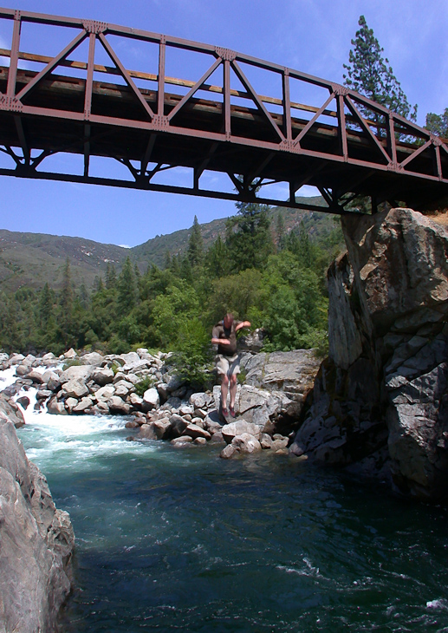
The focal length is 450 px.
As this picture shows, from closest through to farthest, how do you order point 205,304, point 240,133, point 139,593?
point 139,593 < point 240,133 < point 205,304

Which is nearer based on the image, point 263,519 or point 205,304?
point 263,519

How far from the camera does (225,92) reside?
40.9 ft

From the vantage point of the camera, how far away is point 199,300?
46.0 m

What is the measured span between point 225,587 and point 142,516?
376 cm

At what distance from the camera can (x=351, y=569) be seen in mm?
8039

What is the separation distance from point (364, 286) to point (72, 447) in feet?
44.4

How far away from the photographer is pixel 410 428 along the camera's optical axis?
11891 millimetres

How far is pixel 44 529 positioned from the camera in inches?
259

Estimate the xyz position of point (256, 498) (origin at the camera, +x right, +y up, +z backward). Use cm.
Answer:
(87, -482, -1202)

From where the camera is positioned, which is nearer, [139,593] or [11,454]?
[11,454]

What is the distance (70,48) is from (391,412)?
12.8 metres

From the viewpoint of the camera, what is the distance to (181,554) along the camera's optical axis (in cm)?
855

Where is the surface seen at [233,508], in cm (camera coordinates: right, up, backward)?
(24, -474, -1117)

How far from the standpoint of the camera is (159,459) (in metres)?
16.8

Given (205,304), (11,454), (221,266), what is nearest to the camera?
(11,454)

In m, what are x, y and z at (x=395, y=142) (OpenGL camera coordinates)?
(5.68, 5.75, -14.98)

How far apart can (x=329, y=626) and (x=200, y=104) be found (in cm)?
1241

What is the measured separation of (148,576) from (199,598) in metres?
1.12

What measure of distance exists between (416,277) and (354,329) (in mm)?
4319

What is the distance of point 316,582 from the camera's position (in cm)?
755

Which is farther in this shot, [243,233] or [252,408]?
[243,233]

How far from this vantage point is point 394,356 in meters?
13.3
